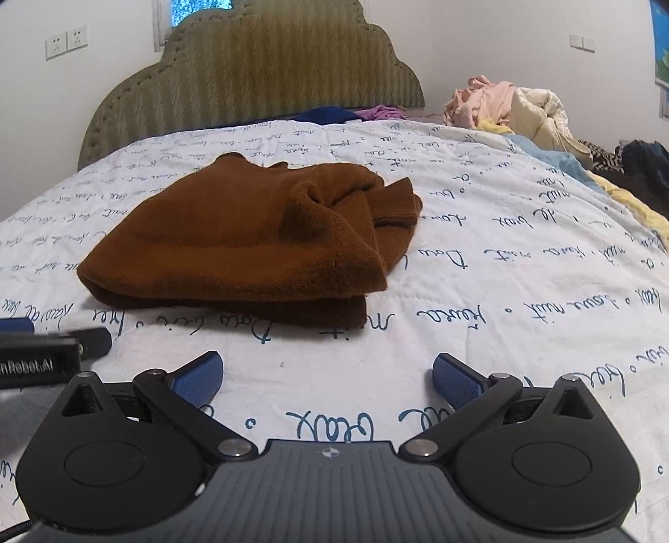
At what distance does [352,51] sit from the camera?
5.051 feet

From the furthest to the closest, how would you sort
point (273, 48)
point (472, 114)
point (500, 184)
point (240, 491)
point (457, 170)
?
point (273, 48) → point (472, 114) → point (457, 170) → point (500, 184) → point (240, 491)

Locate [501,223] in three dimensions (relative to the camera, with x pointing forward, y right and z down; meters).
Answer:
(0.283, 0.165, -0.049)

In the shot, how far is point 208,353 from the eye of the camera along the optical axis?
0.124m

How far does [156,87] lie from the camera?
0.969 meters

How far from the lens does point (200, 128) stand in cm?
118.5

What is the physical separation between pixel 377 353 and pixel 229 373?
7.5cm

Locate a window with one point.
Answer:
(201,4)

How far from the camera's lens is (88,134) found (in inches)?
33.94

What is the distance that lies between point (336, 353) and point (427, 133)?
633 mm

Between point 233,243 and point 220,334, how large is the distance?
0.064 metres

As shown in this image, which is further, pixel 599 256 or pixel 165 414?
pixel 599 256

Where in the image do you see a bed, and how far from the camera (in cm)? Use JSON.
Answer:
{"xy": [525, 293], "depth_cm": 19.3}

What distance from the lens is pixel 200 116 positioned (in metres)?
1.159

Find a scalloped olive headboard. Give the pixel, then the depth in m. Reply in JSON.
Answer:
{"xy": [256, 75], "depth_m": 1.245}

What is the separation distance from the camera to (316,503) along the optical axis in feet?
0.136

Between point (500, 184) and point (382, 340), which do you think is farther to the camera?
point (500, 184)

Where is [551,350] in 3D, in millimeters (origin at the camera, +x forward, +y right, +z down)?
(148, 124, 44)

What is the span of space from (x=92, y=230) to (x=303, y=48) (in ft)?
4.928

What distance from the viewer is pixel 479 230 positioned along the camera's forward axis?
26.8cm
